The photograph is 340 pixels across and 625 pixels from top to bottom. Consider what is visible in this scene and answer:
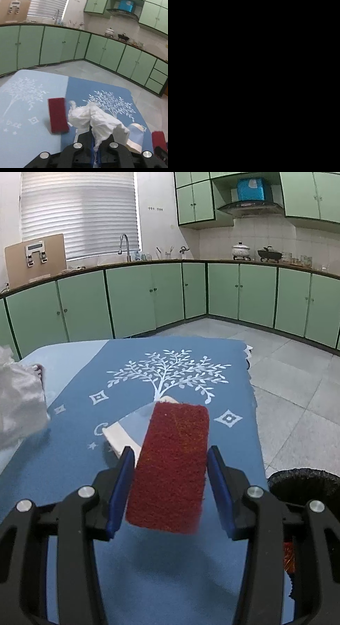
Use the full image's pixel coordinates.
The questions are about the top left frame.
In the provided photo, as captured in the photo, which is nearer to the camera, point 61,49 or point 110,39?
point 61,49

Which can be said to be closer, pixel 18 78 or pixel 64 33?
pixel 18 78

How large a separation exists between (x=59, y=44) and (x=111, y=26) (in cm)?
164.6

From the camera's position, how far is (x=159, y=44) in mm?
2026

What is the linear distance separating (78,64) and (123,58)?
100.7 cm

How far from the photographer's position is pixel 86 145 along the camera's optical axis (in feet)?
0.243

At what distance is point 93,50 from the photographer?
2583 millimetres

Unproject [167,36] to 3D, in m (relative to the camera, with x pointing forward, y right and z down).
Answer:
(1.618, 1.728, -1.106)

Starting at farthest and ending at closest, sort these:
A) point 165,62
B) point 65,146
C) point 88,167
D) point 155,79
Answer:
point 155,79, point 165,62, point 65,146, point 88,167

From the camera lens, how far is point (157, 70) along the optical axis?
1803 millimetres

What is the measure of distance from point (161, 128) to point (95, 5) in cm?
304.4

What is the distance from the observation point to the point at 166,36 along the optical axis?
5.455ft

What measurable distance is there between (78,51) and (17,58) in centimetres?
142.3

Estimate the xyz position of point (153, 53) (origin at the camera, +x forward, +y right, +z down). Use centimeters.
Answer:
(217.6, 168.6, -80.3)

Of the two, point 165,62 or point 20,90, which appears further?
point 165,62

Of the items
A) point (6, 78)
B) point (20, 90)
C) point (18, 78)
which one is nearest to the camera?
point (20, 90)

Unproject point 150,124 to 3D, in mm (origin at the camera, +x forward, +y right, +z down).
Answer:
(1074, 819, 485)

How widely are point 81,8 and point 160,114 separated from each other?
3.059 meters

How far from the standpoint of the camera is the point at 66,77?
1.650 feet

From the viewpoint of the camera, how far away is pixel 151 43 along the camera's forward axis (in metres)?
2.152

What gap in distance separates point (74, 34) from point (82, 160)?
90.95 inches

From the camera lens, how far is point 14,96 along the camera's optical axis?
30.7 cm

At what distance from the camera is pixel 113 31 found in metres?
2.622
